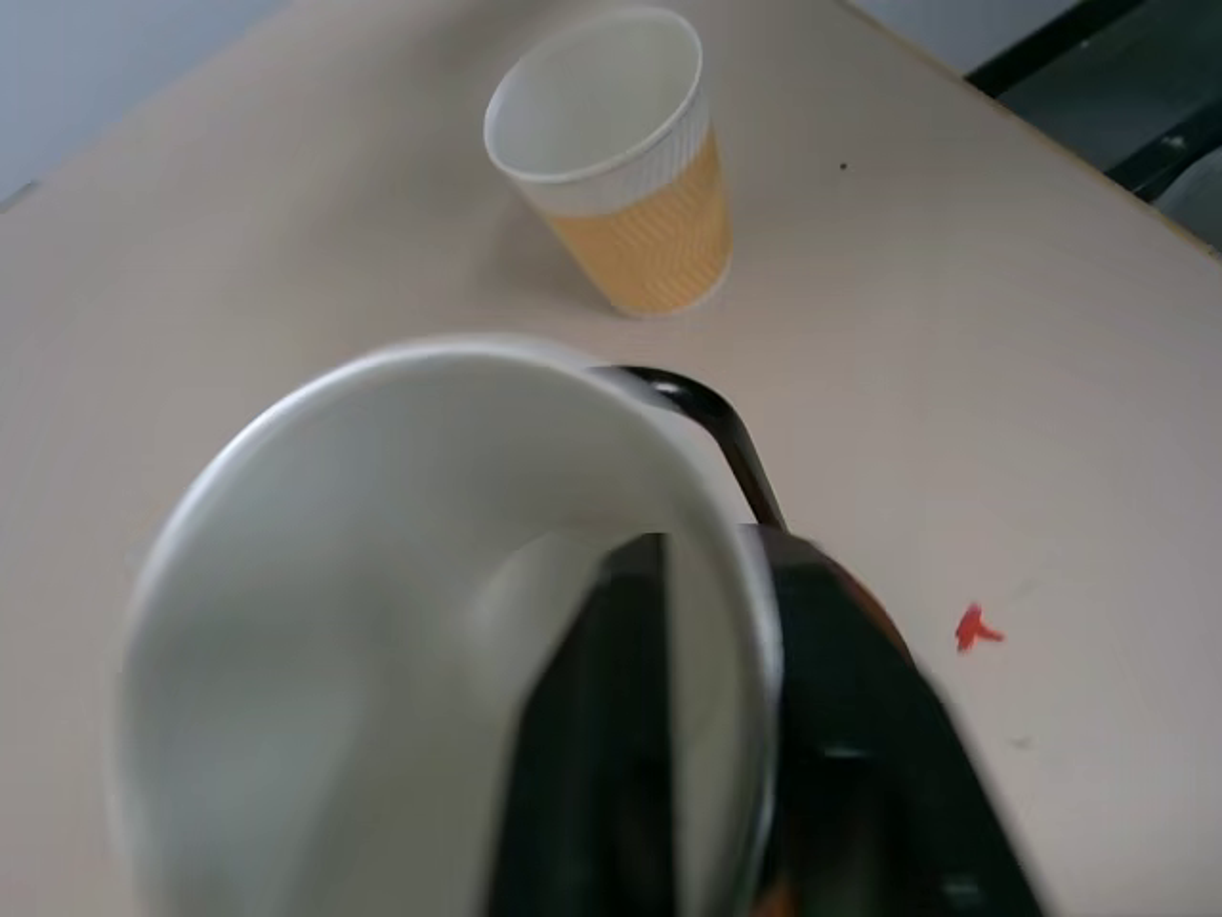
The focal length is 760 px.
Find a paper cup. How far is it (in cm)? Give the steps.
Location: (617, 211)
Opposite edges: (515, 183), (716, 150)
Size in pixels = sqrt((716 - 515)^2 + (183 - 150)^2) = 204 px
Physical size: about 6.5 cm
Depth = focal length * physical size / size in pixels = 760 * 6.5 / 204 = 24.2 cm
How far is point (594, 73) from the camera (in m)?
0.242
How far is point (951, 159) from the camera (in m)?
0.270
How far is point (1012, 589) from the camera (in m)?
0.212
